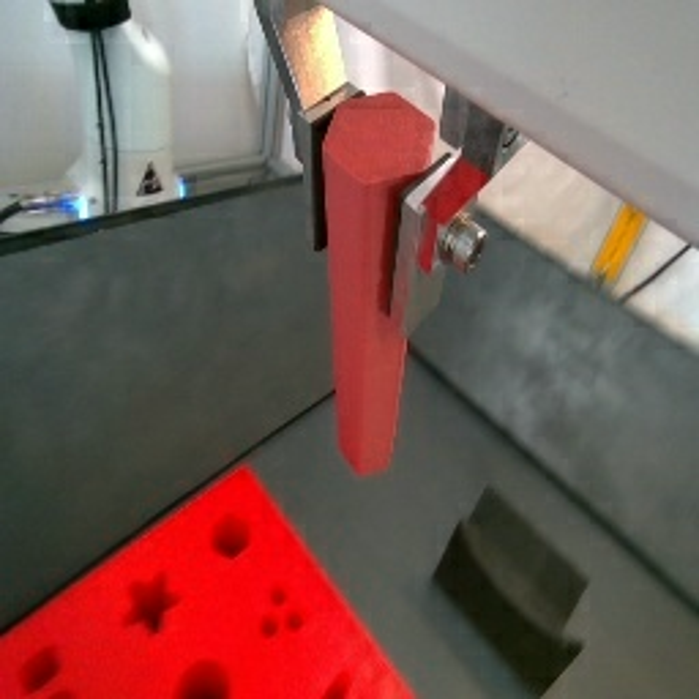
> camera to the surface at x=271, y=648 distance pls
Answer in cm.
31.4
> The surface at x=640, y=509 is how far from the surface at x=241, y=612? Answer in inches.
19.1
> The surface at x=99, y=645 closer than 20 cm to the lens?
No
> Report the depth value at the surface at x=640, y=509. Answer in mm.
521
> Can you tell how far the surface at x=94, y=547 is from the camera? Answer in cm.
36.9
